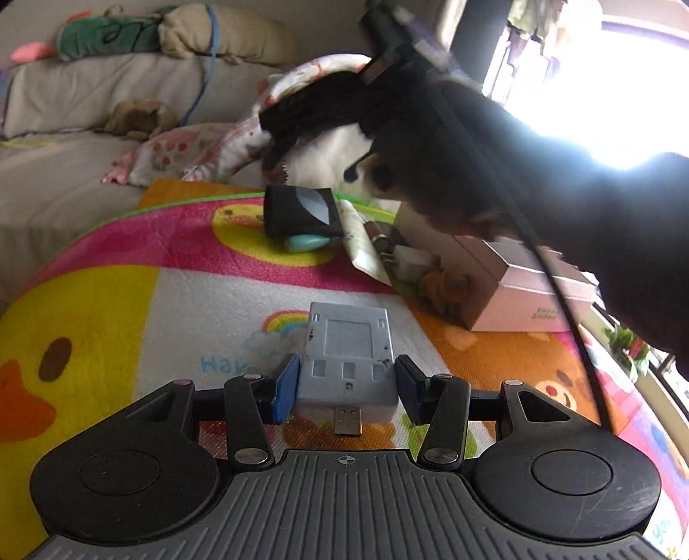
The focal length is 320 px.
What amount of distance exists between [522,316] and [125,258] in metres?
0.335

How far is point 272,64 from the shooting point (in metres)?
0.816

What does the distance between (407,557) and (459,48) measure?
121.8cm

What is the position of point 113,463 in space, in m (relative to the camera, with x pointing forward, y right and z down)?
(0.048, -0.050, 0.038)

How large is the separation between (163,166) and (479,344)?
59.6cm

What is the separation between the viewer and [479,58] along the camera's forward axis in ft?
2.850

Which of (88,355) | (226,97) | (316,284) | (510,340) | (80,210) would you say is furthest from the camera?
(226,97)

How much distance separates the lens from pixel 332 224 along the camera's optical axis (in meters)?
0.288

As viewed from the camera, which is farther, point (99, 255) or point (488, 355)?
point (488, 355)

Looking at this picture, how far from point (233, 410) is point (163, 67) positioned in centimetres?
106.4

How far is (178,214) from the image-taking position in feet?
0.878

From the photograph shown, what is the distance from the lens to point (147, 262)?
196 mm

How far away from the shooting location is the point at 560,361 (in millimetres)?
265

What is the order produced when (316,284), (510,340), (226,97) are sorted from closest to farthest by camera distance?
(316,284) < (510,340) < (226,97)

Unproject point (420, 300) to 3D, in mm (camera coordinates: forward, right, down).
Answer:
(280, 67, 14)

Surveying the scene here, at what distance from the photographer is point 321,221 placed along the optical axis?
0.921ft

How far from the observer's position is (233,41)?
2.362ft

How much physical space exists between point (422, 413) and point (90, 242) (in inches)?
10.73

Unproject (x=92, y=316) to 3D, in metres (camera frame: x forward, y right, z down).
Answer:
(0.142, -0.145, 0.018)

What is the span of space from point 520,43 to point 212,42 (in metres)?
1.996

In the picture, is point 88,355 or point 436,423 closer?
point 436,423

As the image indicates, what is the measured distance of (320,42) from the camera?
876 millimetres

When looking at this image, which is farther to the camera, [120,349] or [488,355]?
[488,355]
